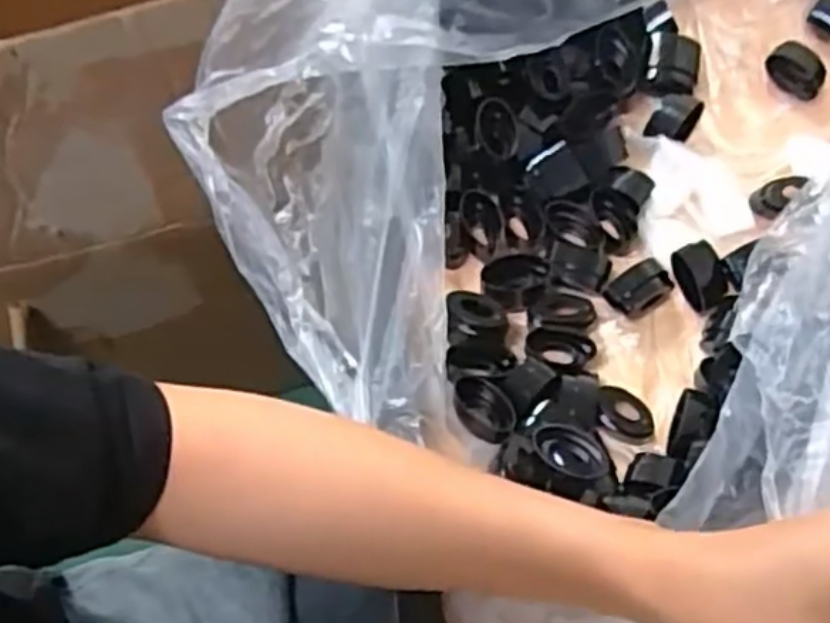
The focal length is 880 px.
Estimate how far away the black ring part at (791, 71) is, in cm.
49.0
